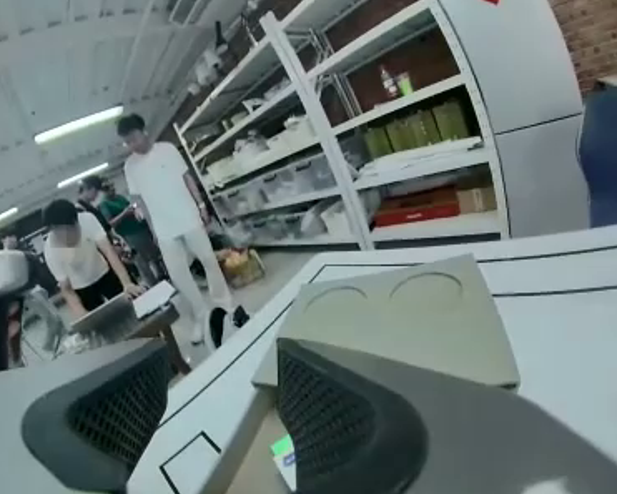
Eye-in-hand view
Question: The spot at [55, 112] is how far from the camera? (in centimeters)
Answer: 187.9 centimeters

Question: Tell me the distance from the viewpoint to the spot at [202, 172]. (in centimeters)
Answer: 314.3 centimeters

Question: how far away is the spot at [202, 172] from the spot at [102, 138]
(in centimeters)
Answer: 277.3 centimeters

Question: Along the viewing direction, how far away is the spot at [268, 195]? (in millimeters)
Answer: 2542 millimeters

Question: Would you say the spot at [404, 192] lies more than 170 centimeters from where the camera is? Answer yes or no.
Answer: Yes

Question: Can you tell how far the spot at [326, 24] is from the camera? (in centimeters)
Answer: 180.5 centimeters

